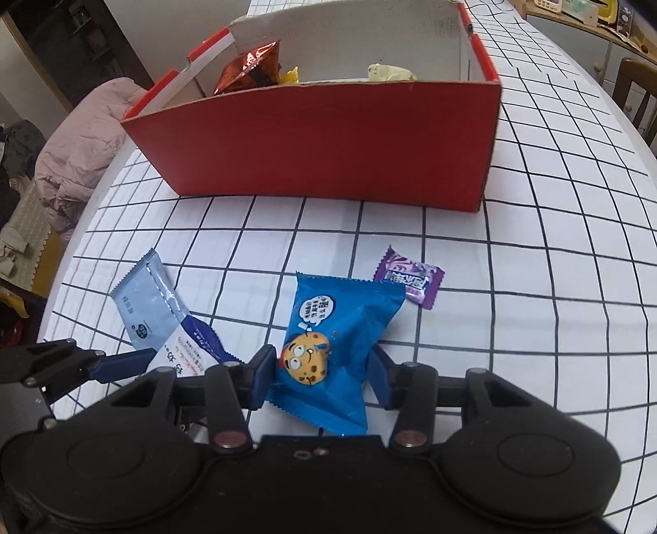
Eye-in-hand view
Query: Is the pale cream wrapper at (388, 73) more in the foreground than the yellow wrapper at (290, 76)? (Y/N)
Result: Y.
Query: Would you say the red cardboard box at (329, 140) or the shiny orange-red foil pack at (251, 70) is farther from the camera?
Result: The shiny orange-red foil pack.
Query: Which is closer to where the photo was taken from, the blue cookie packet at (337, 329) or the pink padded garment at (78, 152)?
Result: The blue cookie packet.
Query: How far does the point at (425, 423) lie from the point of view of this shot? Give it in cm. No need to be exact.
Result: 6cm.
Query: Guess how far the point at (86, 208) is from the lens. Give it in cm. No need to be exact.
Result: 35cm.
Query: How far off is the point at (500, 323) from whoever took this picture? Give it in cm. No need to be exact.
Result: 16cm.
